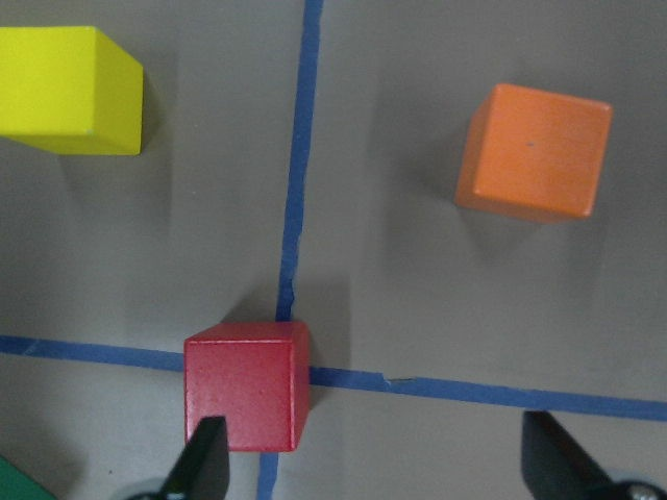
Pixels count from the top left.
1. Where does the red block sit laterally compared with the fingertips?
5.0 cm to the left
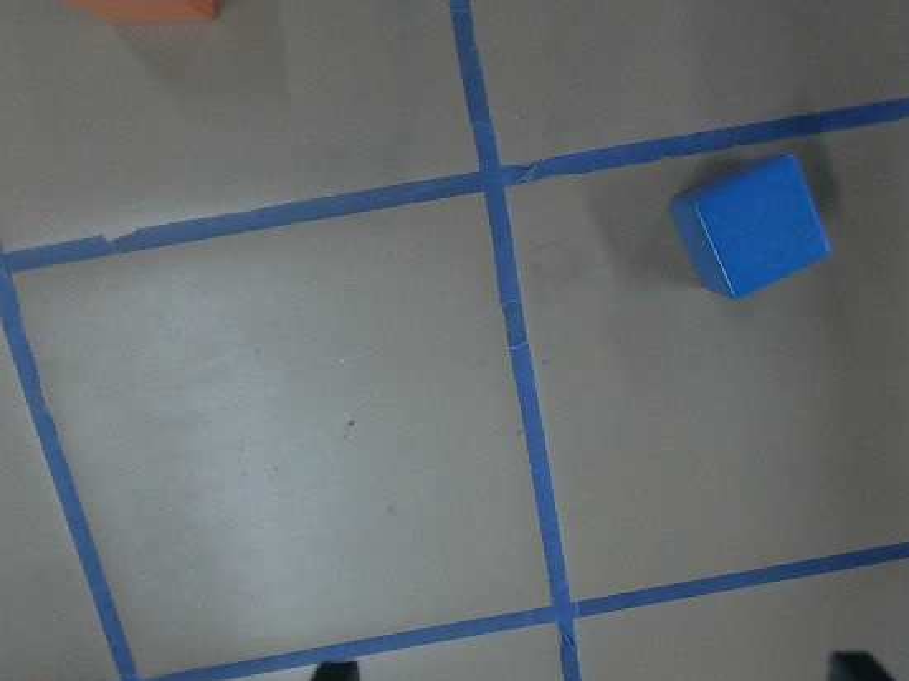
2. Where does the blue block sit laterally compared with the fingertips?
8.4 cm to the right
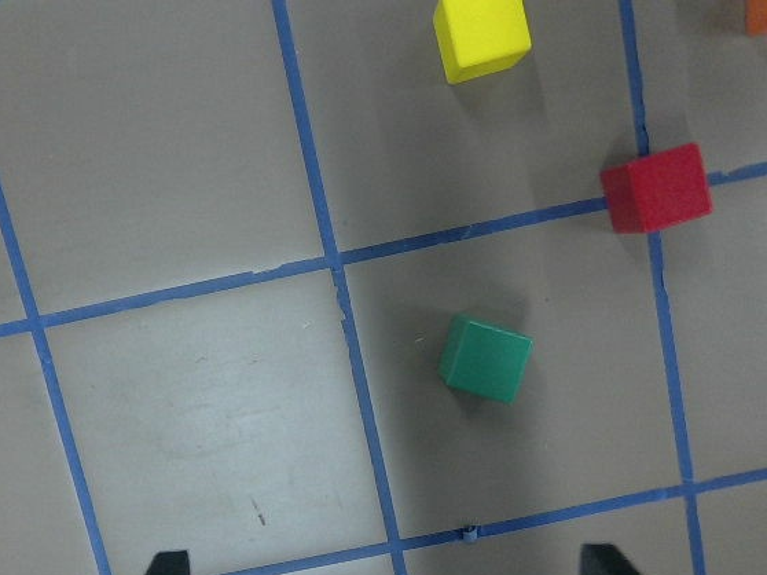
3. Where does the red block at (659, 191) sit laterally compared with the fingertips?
20.6 cm to the right
